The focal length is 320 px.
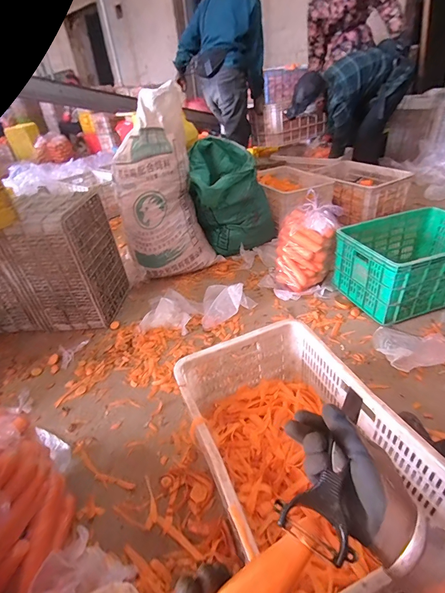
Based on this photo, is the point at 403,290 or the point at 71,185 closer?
the point at 403,290

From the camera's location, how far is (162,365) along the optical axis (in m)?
1.135

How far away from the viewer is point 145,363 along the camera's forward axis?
1152mm

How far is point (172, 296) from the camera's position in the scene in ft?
4.352

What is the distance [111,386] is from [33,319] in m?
0.501

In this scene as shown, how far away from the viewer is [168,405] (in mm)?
1001

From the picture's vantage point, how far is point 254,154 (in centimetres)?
251.1

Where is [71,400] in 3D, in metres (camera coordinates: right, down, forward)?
(-0.499, 0.345, 1.057)

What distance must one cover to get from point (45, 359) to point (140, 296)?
1.594 ft

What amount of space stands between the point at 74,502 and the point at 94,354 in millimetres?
560

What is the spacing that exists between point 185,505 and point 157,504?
6.9 cm

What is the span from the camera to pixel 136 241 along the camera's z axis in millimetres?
1454

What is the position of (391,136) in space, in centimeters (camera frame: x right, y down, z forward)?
(127.1, -120.4, 240.6)

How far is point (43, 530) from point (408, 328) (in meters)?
1.190

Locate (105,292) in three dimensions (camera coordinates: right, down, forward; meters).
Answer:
(-0.488, -0.018, 1.329)

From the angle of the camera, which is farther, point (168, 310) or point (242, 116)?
point (242, 116)

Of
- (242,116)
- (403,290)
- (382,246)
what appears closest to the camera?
(403,290)

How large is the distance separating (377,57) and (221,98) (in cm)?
94.6

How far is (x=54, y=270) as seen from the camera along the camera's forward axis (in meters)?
1.185

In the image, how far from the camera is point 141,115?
1.286m

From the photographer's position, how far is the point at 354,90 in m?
1.852

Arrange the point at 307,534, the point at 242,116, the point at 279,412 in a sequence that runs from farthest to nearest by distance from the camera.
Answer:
the point at 242,116
the point at 279,412
the point at 307,534

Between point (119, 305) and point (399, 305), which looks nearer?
point (399, 305)
